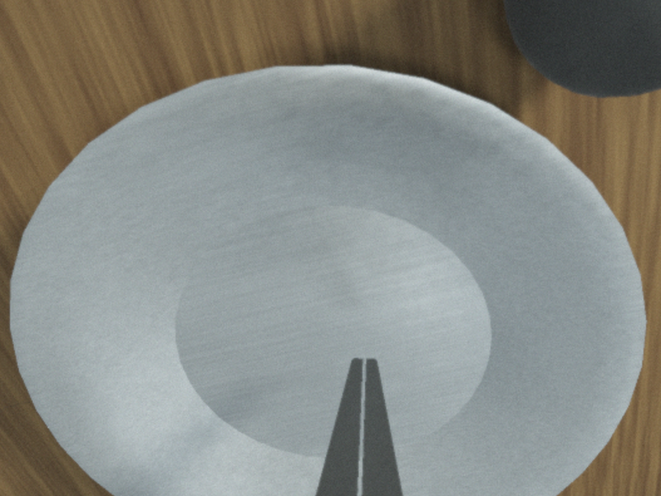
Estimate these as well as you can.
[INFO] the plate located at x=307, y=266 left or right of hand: Left
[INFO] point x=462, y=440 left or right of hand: Right
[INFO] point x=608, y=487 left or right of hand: Right
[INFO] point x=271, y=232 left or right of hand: Left
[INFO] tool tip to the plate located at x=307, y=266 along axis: 1.8 cm
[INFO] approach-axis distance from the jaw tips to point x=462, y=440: 1.3 cm
